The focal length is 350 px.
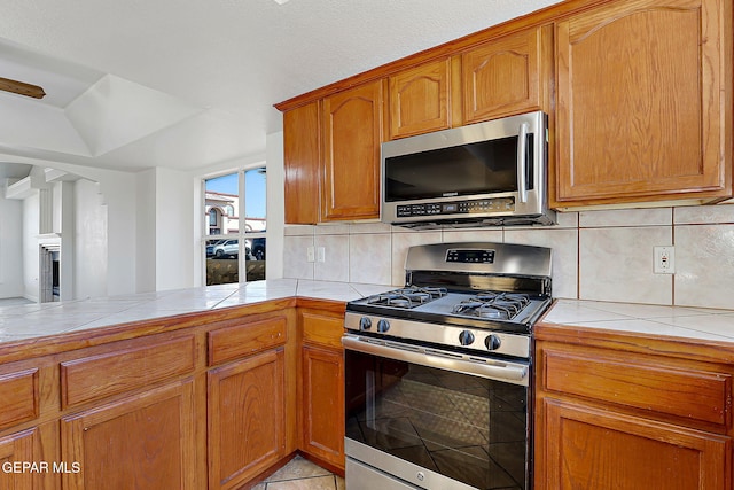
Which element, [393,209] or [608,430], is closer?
[608,430]

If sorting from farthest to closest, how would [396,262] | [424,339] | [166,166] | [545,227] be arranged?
1. [166,166]
2. [396,262]
3. [545,227]
4. [424,339]

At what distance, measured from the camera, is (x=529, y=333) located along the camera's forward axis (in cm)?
114

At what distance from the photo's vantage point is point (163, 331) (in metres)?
1.28

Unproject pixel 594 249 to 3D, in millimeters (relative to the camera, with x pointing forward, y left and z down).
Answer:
(1568, -1017, 21)

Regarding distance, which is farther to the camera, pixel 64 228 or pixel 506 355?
pixel 64 228

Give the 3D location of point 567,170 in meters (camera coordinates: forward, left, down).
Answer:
(1.40, -0.80, -0.30)

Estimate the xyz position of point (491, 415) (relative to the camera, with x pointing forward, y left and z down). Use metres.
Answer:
(1.21, -0.43, 0.59)

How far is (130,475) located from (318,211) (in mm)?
1484

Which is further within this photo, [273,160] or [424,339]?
[273,160]

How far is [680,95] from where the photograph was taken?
1205 mm

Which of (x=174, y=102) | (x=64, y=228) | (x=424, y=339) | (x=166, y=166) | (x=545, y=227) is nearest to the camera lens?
(x=424, y=339)

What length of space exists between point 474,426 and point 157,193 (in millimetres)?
4401

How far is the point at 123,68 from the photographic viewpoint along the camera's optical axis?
6.23ft

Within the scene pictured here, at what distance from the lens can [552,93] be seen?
1.43m

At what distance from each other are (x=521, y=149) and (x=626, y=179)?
38 cm

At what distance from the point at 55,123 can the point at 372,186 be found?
3.36 m

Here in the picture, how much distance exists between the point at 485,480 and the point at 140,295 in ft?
5.69

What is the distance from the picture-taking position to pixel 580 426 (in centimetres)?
109

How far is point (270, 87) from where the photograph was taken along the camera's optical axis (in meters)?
2.14

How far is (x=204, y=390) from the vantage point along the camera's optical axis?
1.43 metres

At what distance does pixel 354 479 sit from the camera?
5.14ft

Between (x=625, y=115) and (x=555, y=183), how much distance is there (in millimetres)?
321
